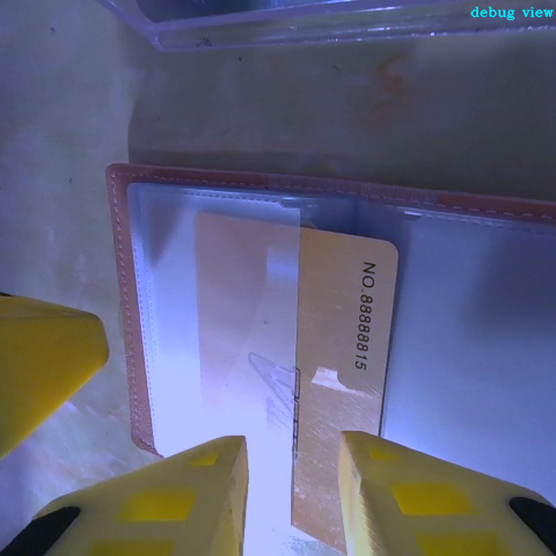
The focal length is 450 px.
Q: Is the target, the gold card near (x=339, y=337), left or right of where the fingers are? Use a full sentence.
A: For alignment with the gold card near (x=339, y=337), the direction of travel is right.
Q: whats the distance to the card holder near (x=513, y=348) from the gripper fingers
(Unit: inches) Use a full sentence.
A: Measured from the fingertips, the card holder near (x=513, y=348) is 1.9 inches away.
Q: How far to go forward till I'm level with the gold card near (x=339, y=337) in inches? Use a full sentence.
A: Ignoring sideways offset, the gold card near (x=339, y=337) is ahead of the fingertips along the approach axis by 0.7 inches.
